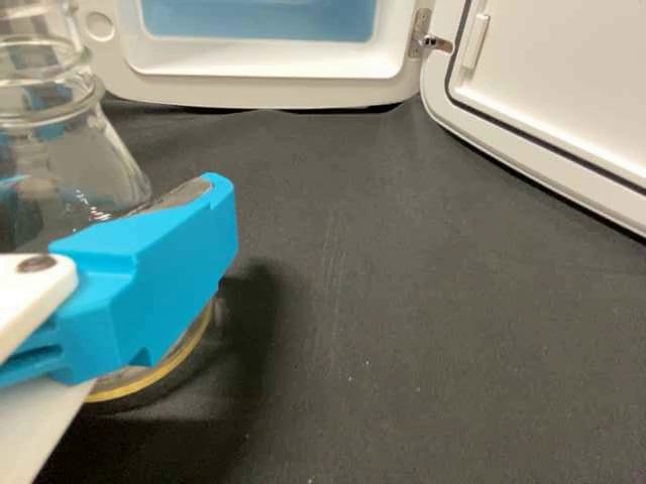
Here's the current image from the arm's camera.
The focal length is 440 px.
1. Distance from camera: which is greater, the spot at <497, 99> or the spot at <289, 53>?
The spot at <289, 53>.
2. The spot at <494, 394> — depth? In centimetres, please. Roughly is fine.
18 cm.
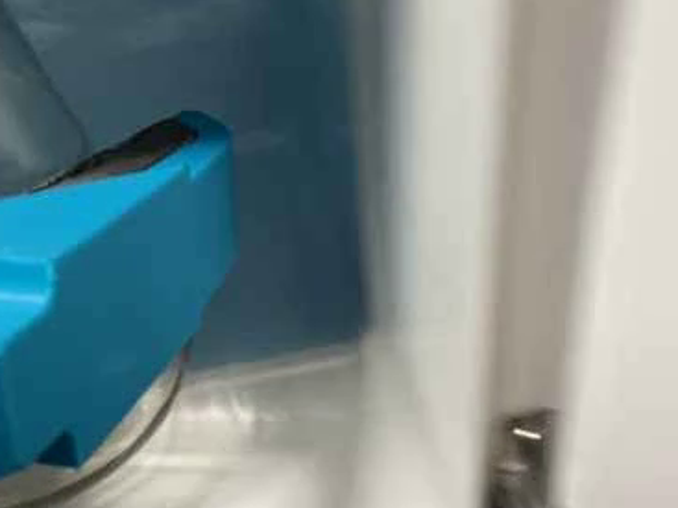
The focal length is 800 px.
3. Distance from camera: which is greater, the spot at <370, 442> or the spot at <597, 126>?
The spot at <370, 442>.
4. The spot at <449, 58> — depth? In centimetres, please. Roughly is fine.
12 cm.
